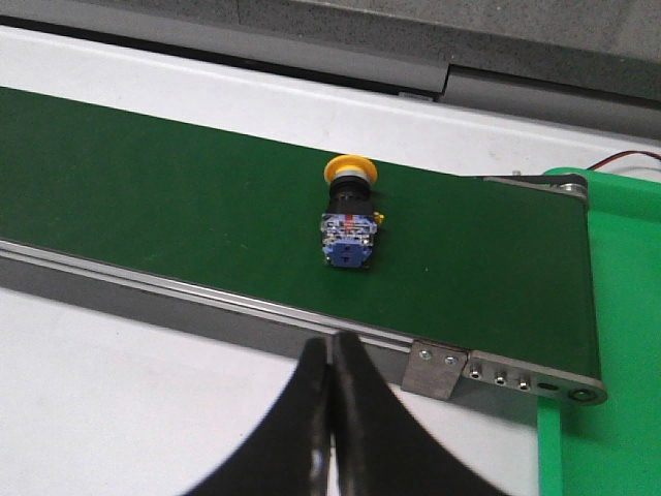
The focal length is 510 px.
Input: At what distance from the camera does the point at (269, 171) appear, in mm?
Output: 389 mm
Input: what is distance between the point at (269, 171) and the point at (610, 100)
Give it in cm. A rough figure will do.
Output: 36 cm
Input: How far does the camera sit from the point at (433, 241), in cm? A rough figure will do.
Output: 35 cm
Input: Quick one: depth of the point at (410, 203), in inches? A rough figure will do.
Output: 15 in
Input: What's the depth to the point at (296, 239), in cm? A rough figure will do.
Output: 35 cm
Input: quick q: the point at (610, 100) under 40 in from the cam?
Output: Yes
